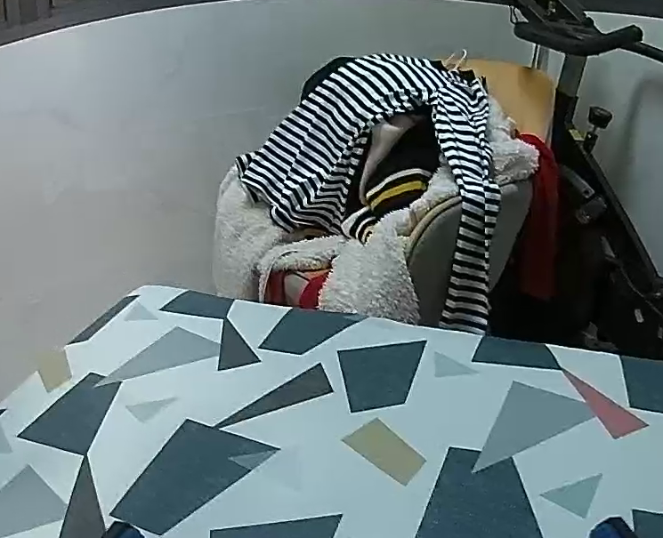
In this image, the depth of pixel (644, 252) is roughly 104.2 cm.
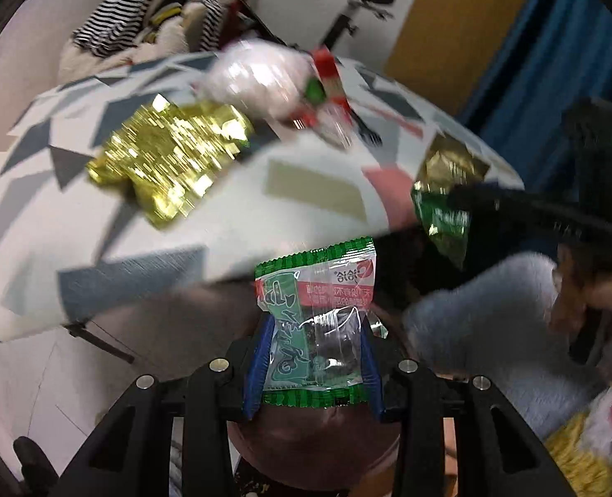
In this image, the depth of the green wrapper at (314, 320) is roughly 12.4 cm.
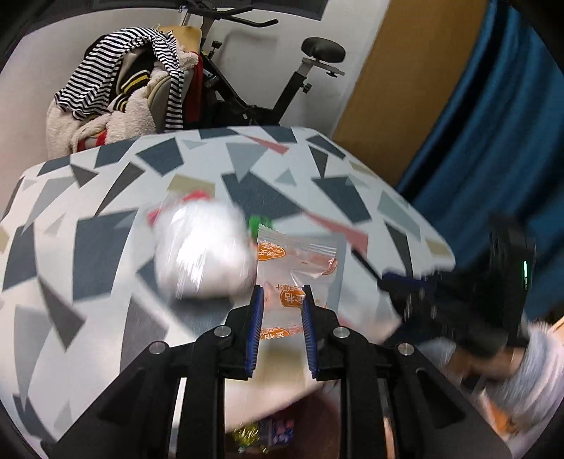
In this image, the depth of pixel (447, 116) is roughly 46.2 cm.
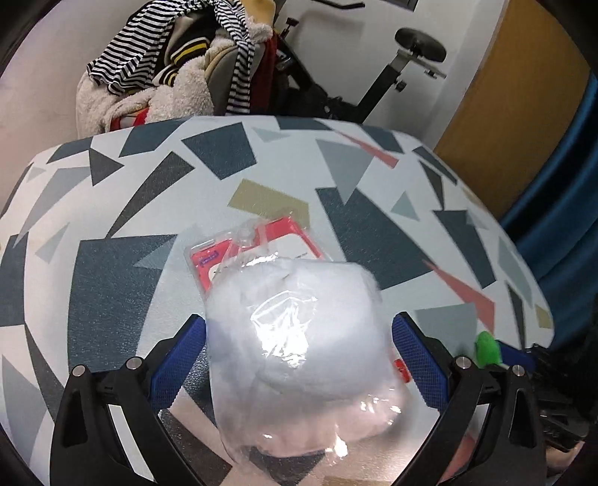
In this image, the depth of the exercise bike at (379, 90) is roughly 69.1 cm.
